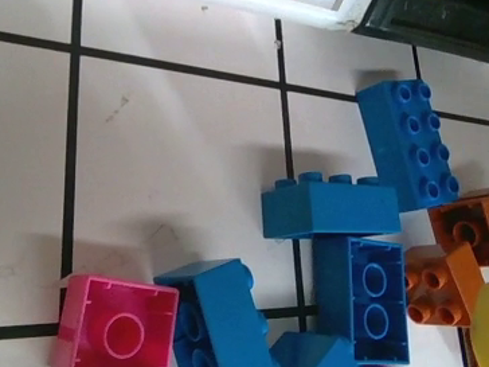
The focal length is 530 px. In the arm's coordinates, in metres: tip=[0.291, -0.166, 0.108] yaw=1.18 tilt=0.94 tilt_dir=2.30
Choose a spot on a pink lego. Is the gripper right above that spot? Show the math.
Pink lego: pixel (116, 330)
Spot straight below the gripper: (67, 308)
Gap right in the image ≈ 0.015 m
Gap up in the image ≈ -0.007 m
Image right, in the arm's axes = (cos(yaw), sin(yaw)) = (cos(1.18), sin(1.18)) = (0.381, 0.925)
Image up, in the arm's axes = (-sin(yaw), cos(yaw)) = (-0.925, 0.381)
Move = gap right × image right + gap up × image up = 0.015 × (0.381, 0.925) + (-0.007) × (-0.925, 0.381) = (0.012, 0.011) m
Goal = tip + move = (0.291, -0.166) + (0.012, 0.011) = (0.303, -0.155) m
Distance to move = √(0.012² + 0.011²) = 0.016 m
Lined up (within 0.02 m)? 0.016 < 0.02, so yes
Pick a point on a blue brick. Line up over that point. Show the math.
Blue brick: pixel (399, 118)
Spot straight below the gripper: (67, 308)
Gap right in the image ≈ 0.155 m
Gap up in the image ≈ 0.086 m
Image right, in the arm's axes = (cos(yaw), sin(yaw)) = (cos(1.18), sin(1.18)) = (0.381, 0.925)
Image up, in the arm's axes = (-sin(yaw), cos(yaw)) = (-0.925, 0.381)
Move = gap right × image right + gap up × image up = 0.155 × (0.381, 0.925) + 0.086 × (-0.925, 0.381) = (-0.020, 0.176) m
Goal = tip + move = (0.291, -0.166) + (-0.020, 0.176) = (0.271, 0.010) m
Distance to move = √((-0.020)² + 0.176²) = 0.177 m
Lined up already (within 0.02 m)? 0.177 ≥ 0.02, so no
